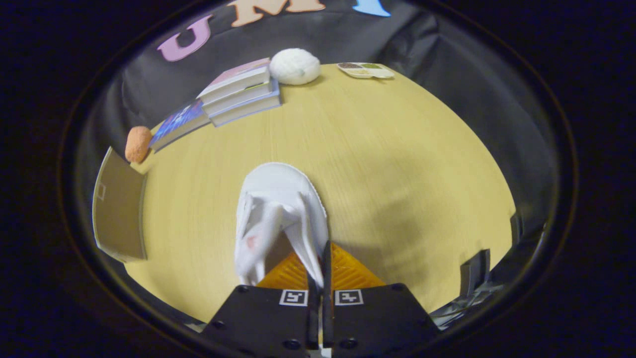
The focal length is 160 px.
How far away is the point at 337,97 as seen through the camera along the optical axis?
31.3cm

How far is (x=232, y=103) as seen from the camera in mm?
273

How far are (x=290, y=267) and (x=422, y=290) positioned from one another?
16.9cm

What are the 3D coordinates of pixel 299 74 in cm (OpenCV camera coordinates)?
(-5.4, -30.6, 30.4)

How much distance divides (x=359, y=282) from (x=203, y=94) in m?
0.43

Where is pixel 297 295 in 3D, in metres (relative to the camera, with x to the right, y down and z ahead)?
(-0.013, 0.066, 0.067)

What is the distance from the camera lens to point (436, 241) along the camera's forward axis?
16.0cm

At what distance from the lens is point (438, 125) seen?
26.0 centimetres

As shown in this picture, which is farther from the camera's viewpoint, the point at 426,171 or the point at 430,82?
the point at 430,82

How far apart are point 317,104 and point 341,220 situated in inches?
10.57

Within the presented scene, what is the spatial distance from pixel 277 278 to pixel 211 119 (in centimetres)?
37.9

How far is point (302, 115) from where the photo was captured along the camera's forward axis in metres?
0.29

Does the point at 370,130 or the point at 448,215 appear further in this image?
the point at 370,130

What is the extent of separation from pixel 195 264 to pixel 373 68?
2.303ft

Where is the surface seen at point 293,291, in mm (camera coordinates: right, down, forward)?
(-15, 66, 70)

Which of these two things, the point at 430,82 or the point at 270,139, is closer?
the point at 270,139

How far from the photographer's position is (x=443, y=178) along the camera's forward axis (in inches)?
7.93

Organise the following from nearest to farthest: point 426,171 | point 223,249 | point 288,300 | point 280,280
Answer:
point 288,300
point 280,280
point 223,249
point 426,171

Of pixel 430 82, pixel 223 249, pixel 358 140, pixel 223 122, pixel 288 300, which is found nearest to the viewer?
pixel 288 300

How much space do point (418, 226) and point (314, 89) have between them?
0.40m

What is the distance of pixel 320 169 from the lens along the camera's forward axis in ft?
0.73

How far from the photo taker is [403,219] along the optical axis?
180mm

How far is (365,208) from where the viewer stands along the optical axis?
19.1 cm
